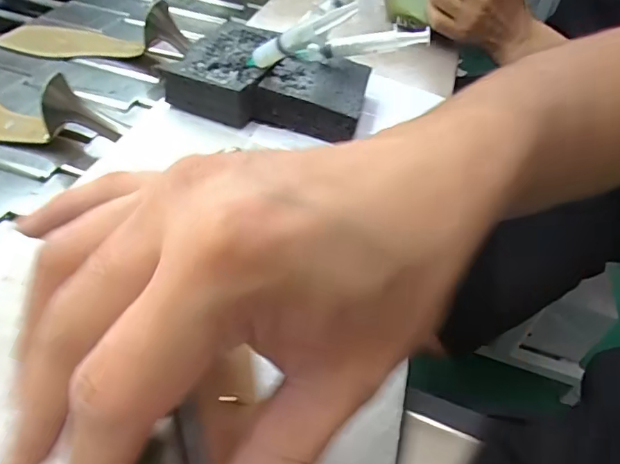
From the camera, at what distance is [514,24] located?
55.8 cm

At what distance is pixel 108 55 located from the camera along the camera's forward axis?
0.58 m

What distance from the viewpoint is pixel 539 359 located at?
3.379 feet

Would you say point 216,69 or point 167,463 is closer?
point 167,463

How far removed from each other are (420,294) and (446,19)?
496mm

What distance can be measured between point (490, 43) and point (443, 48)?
0.06 m

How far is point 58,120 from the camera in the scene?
0.42 meters

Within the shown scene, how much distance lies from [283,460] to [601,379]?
13.46 inches

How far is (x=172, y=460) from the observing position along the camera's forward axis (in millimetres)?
141

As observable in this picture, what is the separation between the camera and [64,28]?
2.054 feet

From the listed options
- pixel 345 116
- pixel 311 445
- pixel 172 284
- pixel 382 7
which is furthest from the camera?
pixel 382 7

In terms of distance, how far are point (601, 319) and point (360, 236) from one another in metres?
0.98

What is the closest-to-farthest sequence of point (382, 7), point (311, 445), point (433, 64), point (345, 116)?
point (311, 445)
point (345, 116)
point (433, 64)
point (382, 7)

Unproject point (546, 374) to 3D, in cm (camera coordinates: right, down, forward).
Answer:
(50.9, 30.7, 103.5)

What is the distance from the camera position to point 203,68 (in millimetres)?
413

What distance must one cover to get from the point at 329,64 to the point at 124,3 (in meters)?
0.48

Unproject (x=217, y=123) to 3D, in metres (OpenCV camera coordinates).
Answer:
(-0.079, -0.092, 0.408)

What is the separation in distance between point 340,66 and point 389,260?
356 mm

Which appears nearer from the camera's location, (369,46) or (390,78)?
(369,46)

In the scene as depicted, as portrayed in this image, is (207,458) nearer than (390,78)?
Yes

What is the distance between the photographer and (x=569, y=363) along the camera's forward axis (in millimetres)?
1020

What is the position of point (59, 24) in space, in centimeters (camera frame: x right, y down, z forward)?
(-33.7, -27.9, 64.6)

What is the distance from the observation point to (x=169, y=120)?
41.4 cm
